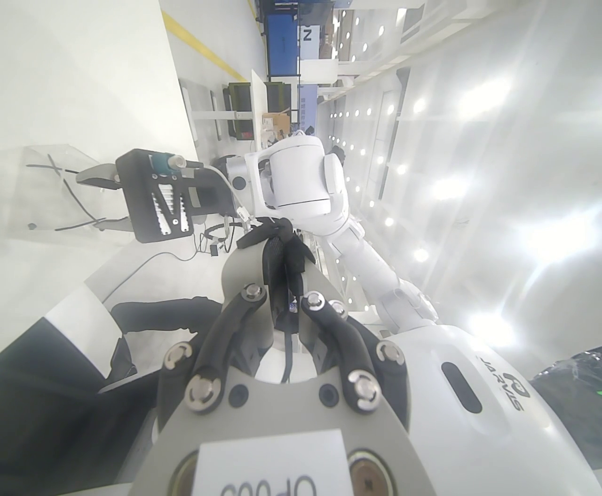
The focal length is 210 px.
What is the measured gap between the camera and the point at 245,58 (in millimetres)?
3506

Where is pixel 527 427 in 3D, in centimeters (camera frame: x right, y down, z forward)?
(30.7, 23.4, 27.0)

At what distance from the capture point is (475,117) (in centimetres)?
361.6

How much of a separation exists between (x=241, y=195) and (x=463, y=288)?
492.1cm

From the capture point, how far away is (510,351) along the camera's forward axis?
3.223 metres

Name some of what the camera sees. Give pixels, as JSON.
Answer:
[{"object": "black strip", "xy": [277, 232]}]

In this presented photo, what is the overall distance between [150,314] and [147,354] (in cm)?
55.2

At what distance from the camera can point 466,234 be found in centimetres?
378.1

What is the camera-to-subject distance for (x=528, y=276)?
10.012ft

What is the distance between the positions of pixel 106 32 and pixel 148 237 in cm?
36.7

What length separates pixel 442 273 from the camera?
4.202 metres

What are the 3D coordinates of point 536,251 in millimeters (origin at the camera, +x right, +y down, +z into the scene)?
(3513, 74, 2981)

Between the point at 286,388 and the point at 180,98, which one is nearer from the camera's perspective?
the point at 286,388

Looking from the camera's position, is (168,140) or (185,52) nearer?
(168,140)

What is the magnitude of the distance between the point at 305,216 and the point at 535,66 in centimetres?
504.4

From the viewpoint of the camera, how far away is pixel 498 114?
3.339 metres

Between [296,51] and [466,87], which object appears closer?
[466,87]

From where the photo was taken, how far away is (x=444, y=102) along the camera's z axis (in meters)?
4.063
